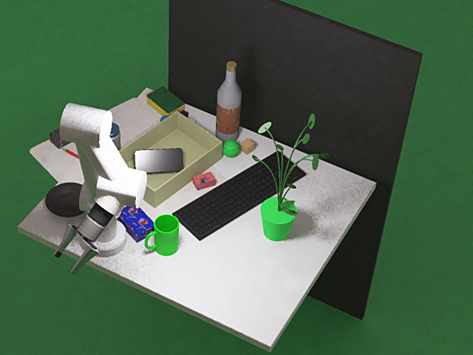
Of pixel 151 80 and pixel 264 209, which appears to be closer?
pixel 264 209

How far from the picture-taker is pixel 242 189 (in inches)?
135.24

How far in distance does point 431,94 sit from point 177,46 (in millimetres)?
1770

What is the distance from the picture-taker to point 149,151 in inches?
135.83

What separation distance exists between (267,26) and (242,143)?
0.381m

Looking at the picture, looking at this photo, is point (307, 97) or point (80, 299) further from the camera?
point (80, 299)

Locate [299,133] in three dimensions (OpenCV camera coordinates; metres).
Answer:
(0.214, -0.149, 3.780)

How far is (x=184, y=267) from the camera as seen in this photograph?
323.5cm

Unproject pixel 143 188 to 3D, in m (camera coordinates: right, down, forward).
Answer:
(-0.242, 0.030, 2.912)

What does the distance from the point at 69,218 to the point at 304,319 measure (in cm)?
125.7

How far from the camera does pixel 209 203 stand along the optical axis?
3390 millimetres

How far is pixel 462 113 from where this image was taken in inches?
200.89

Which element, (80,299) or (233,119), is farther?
(80,299)

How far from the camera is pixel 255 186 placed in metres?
3.447

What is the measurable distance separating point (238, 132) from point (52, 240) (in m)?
0.714

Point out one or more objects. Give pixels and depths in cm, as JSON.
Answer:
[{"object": "phone", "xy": [159, 160], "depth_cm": 345.4}, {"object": "ball", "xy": [230, 148], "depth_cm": 351.3}]

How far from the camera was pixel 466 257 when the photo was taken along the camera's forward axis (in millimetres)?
4509

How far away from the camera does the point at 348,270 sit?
4.114 metres
